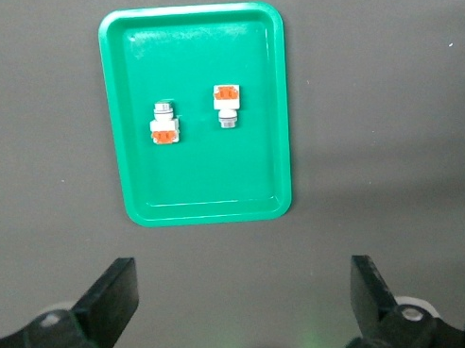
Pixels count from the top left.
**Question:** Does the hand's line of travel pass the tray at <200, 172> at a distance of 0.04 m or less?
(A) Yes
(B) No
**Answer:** B

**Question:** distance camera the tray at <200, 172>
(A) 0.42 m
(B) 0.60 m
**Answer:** B

